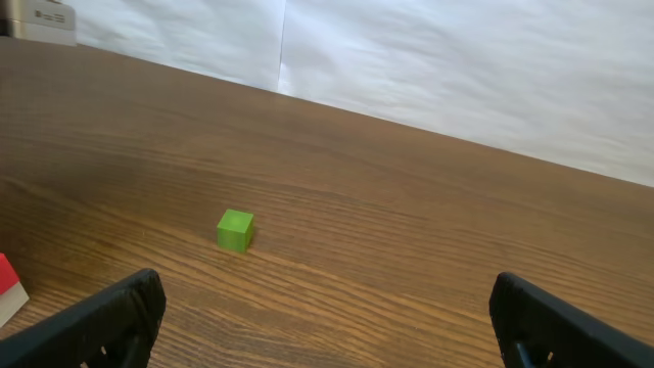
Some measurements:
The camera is 9.5 inches above the table.
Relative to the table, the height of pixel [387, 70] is 3.4 inches.
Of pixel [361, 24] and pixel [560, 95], pixel [361, 24] is higher.
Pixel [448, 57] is 5.1 inches above the table.
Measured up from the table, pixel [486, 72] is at 4.7 inches.
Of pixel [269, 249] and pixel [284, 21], pixel [284, 21] is higher.
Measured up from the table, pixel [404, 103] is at 1.5 inches.
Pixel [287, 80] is 1.0 inches above the table.
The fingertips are 6.3 inches off the table.
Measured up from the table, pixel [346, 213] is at 0.0 inches.
